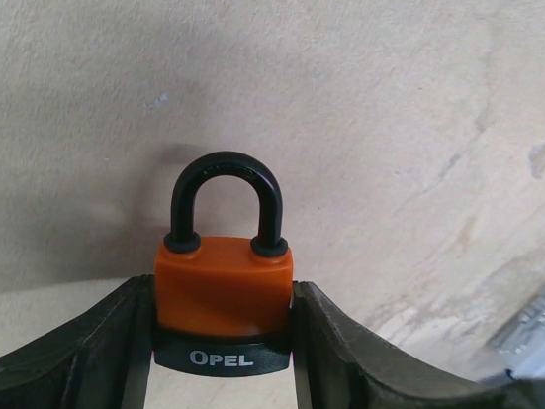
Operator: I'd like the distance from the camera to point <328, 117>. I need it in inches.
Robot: It's about 6.2 in away.
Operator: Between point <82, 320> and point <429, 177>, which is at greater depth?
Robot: It's point <429, 177>.
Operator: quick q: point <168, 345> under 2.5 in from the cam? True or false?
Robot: False
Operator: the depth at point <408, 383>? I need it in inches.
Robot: The depth is 2.5 in.
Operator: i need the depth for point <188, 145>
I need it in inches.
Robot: Its depth is about 5.3 in.
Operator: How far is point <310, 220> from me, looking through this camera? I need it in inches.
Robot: It's 7.2 in away.
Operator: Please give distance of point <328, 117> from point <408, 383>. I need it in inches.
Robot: It comes to 4.4 in.
